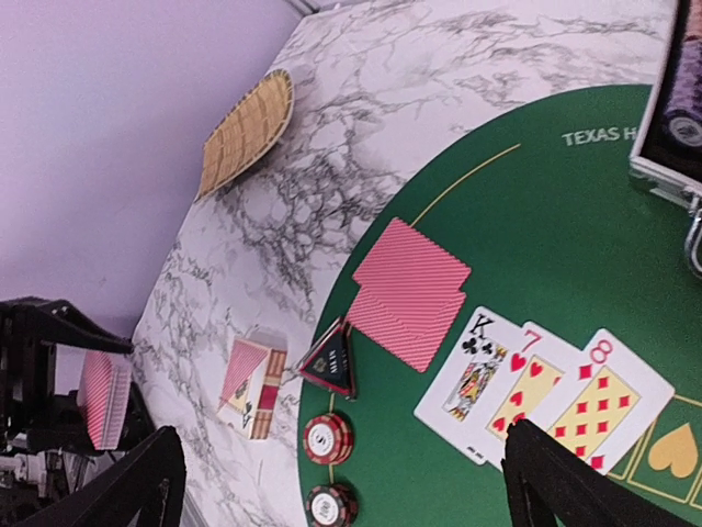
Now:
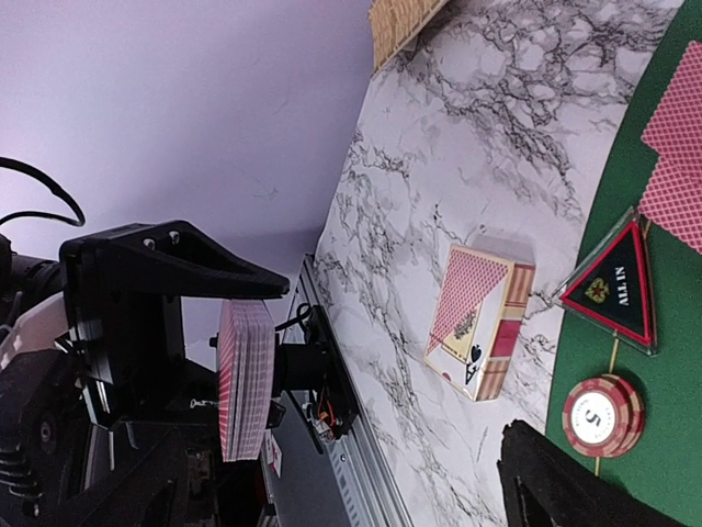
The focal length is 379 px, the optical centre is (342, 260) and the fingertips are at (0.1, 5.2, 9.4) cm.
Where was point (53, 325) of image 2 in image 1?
out of view
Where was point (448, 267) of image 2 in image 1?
[231, 351]
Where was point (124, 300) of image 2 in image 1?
[33, 346]
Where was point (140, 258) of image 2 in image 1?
[53, 321]
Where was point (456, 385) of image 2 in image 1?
[237, 430]
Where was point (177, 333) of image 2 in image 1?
[51, 378]
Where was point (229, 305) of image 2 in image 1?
[102, 356]
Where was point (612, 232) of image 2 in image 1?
[328, 330]
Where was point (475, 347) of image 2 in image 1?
[248, 403]
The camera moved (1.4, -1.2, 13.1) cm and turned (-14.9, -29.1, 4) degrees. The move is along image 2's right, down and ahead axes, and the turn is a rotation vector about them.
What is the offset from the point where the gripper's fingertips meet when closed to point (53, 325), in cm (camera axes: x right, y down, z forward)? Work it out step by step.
Same point in image 1: out of view, so can't triangulate
Estimated depth ≈ 13.5 cm
Right of the camera ≈ -13.1 cm
Down from the camera ≈ 2.9 cm
From the fingertips = (right, down, depth) - fingertips = (-13.1, 2.9, 13.5) - (0.1, 5.2, 9.4) = (-13.2, -2.3, 4.1) cm
Is that point where the fingertips would close? no
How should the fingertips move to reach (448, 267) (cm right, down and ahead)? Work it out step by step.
Same point in image 1: (231, 351)
Lens distortion: too large to triangulate
Estimated depth ≈ 26.0 cm
Right of the camera ≈ 7.5 cm
Down from the camera ≈ 0.5 cm
From the fingertips = (right, down, depth) - fingertips = (7.5, 0.5, 26.0) - (0.1, 5.2, 9.4) = (7.4, -4.7, 16.6) cm
Is that point where the fingertips would close? no
